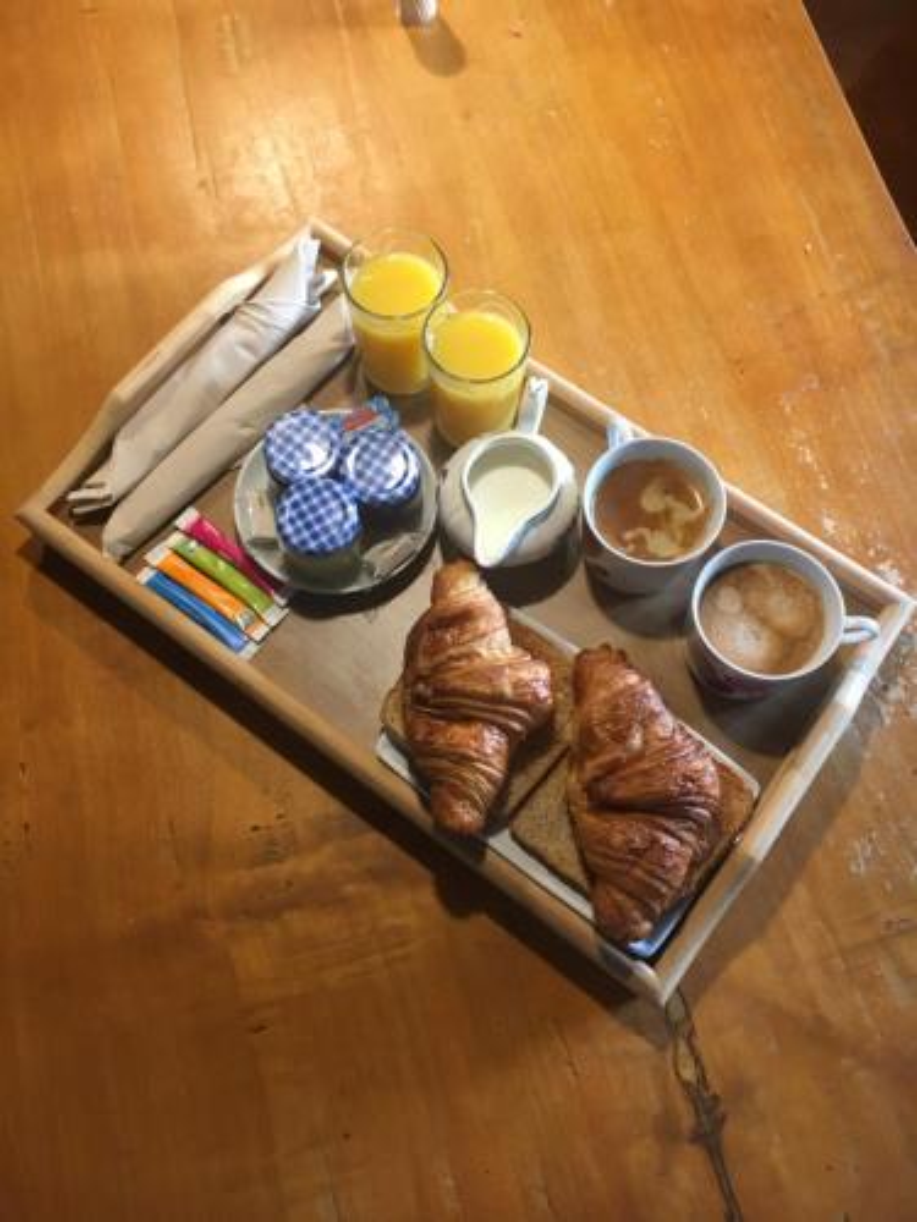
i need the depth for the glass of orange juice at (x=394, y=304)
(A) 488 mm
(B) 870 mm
(B) 870 mm

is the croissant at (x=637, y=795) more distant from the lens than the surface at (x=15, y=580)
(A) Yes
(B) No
(B) No

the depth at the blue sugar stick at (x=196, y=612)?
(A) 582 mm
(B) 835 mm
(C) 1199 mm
(B) 835 mm

